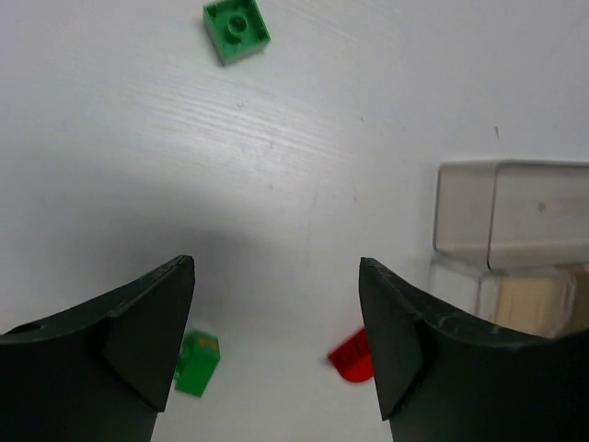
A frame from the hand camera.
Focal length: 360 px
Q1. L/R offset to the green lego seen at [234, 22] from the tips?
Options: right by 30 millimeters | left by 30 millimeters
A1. left by 30 millimeters

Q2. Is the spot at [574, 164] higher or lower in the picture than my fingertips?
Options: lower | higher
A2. higher

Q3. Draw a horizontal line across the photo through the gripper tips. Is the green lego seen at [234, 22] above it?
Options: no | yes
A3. yes

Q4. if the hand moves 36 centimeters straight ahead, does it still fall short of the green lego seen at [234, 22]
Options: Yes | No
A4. No

